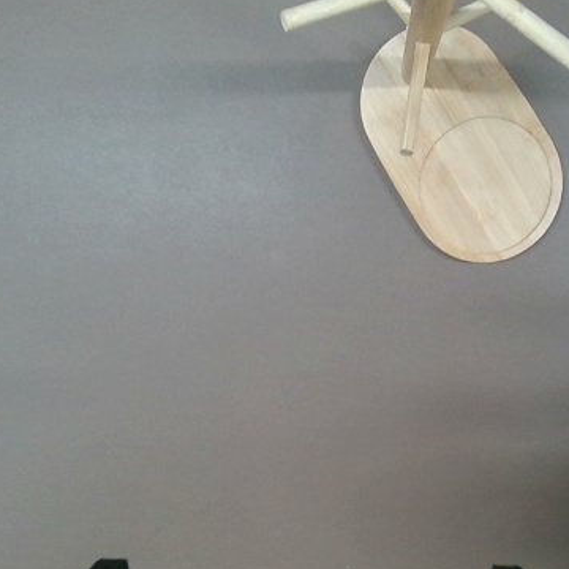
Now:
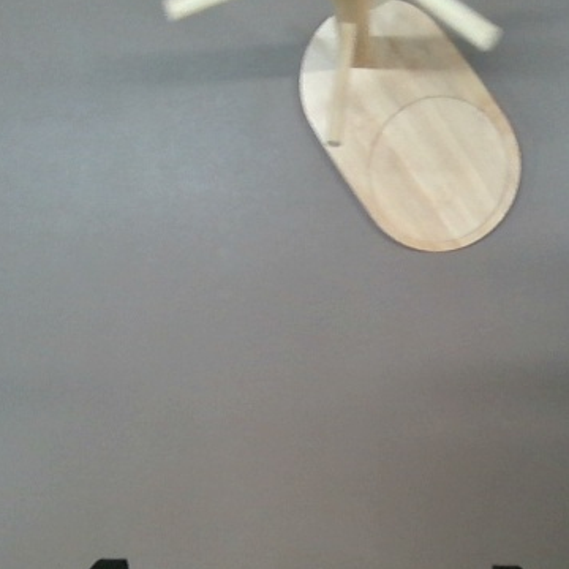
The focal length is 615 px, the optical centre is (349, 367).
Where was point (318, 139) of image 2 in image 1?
[374, 151]
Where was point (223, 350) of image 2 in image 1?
[268, 347]
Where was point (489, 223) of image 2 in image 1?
[530, 238]
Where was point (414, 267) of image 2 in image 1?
[457, 277]
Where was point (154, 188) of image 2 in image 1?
[212, 190]
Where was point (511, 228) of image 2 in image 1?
[550, 244]
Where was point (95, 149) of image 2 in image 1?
[159, 149]
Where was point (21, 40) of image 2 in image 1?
[97, 44]
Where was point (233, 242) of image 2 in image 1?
[284, 244]
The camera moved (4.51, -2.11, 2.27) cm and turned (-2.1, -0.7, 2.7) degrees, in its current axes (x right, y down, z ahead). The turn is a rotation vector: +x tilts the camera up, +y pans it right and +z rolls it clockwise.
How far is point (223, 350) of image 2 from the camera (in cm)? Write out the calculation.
In image 1: (268, 347)
Lens distortion: small
Corrected for the turn = (268, 347) rotated by (2.1, 0.7, -2.7) degrees = (274, 328)
Parallax in x = 274 − 223 = 51 px
Pixels from centre = 274 − 349 = -75 px
Depth = (focal length × move right − pixels from centre × move ahead) ÷ parallax = (615 × 4.51 − (-75) × 2.27) ÷ 51 = (2773.65 − (-170.25)) ÷ 51 = 2943.9 ÷ 51 = 57.7 cm
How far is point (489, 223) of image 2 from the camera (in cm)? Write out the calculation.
In image 1: (530, 238)
Lens distortion: small
Corrected for the turn = (530, 238) rotated by (2.1, 0.7, -2.7) degrees = (533, 205)
Parallax in x = 533 − 489 = 44 px
Pixels from centre = 533 − 349 = 184 px
Depth = (focal length × move right − pixels from centre × move ahead) ÷ parallax = (615 × 4.51 − 184 × 2.27) ÷ 44 = (2773.65 − 417.68) ÷ 44 = 2355.97 ÷ 44 = 53.5 cm
